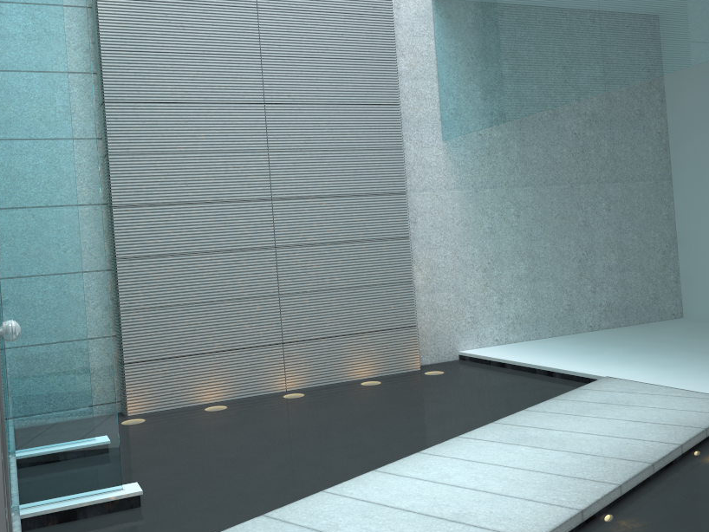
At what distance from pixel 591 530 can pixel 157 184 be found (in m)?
3.26

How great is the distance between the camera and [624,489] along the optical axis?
2.54 meters

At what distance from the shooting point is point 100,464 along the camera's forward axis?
286 cm

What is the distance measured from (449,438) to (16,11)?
8.15ft

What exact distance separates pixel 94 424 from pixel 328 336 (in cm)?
238

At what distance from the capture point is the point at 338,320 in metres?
5.12

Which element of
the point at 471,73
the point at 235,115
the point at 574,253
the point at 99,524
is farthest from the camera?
the point at 574,253

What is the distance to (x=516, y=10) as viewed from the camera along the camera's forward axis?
4783 mm

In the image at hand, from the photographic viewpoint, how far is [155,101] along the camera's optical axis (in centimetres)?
463

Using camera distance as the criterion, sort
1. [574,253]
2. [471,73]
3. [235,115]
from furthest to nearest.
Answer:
[574,253] > [471,73] > [235,115]

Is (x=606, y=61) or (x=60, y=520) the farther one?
(x=606, y=61)

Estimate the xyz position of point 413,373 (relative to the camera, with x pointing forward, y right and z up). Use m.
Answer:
(5.30, 0.41, -0.73)

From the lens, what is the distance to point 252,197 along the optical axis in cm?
489

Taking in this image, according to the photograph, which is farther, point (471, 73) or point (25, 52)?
point (471, 73)

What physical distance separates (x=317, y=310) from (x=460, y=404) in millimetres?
1280

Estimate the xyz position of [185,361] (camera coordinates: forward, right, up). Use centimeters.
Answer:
(471, -103, -58)

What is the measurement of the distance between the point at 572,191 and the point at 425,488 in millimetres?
4106

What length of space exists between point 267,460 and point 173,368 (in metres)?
1.50

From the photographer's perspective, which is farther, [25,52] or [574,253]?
[574,253]

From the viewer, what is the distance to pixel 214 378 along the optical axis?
4775 mm

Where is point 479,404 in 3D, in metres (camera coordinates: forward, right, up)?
(4.16, 0.67, -0.74)

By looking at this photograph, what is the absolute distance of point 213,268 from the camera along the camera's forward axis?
4.78 m

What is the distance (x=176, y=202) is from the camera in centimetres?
469
